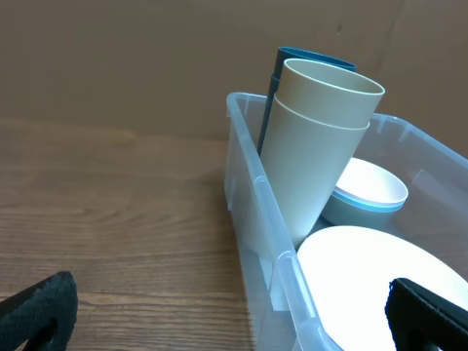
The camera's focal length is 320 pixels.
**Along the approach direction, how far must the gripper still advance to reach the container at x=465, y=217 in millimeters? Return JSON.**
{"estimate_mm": 230}

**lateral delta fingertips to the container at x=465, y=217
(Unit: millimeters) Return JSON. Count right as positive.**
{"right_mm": 264}

